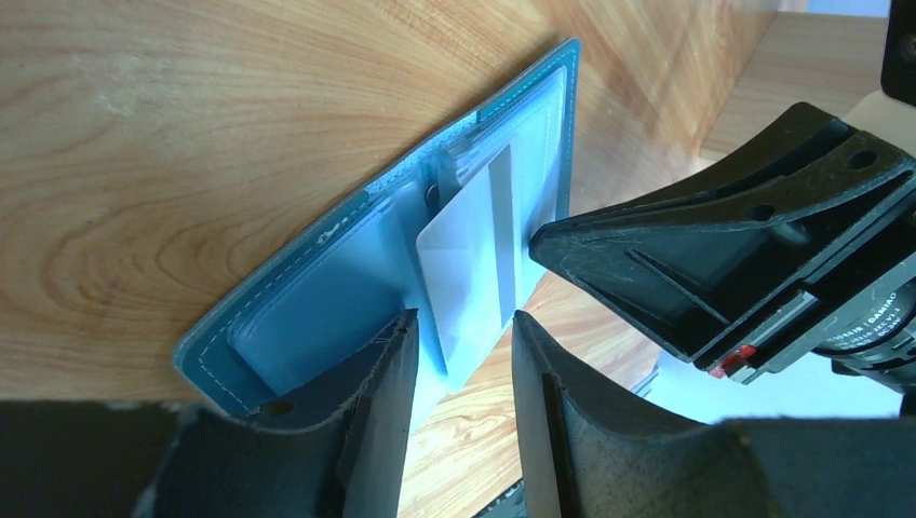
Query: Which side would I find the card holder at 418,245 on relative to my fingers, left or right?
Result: left
